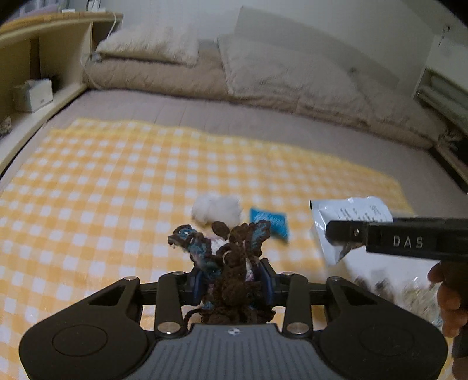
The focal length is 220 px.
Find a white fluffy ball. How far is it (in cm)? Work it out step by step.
Position in the image: (216, 209)
Edges: (191, 208), (241, 212)
Apparent size = sqrt((241 - 191)^2 + (212 - 208)^2) = 50 px
True size ≈ 7.3 cm
Depth = focal length * true size / apparent size = 220 * 7.3 / 50 = 32.1 cm
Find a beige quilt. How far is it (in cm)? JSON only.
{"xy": [263, 73], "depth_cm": 68.7}
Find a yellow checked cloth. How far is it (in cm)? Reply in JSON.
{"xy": [117, 181], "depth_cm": 33.0}
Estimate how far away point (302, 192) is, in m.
0.433
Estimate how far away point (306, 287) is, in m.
0.088
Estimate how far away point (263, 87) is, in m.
0.694
